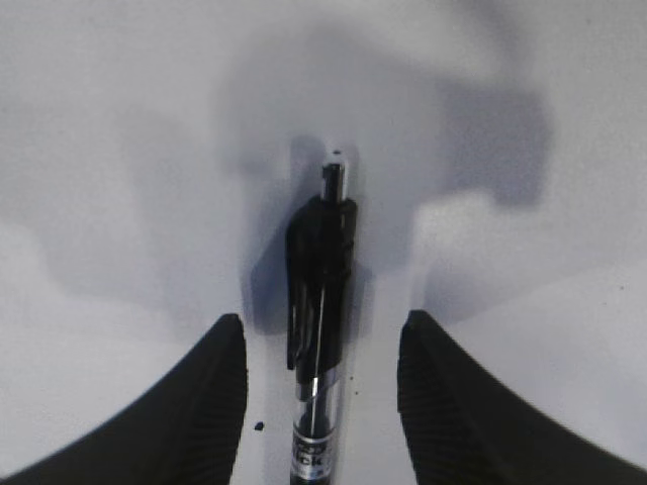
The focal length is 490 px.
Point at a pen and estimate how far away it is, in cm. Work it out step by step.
Position in the image: (319, 234)
Edges: (288, 321), (342, 326)
Size in pixels = √((342 − 288)² + (326 − 321)²) = 54 px
Physical size ≈ 1.3 cm
Depth = focal length × physical size / size in pixels = 490 × 1.3 / 54 = 11.8 cm
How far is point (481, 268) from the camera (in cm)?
12.3
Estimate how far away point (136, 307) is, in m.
0.126
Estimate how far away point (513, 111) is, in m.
0.107
